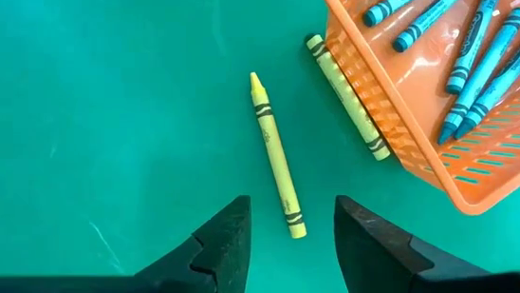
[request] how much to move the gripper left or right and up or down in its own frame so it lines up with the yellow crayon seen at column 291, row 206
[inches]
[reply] 0.1 in to the right and 1.0 in down
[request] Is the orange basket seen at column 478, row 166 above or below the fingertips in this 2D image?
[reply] Above
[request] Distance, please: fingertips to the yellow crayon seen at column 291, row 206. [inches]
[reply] 2.2 in
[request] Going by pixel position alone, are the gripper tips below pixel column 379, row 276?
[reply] No
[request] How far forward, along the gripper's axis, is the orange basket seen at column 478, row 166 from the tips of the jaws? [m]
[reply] 0.038 m
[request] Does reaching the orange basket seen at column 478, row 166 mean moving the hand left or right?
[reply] Right
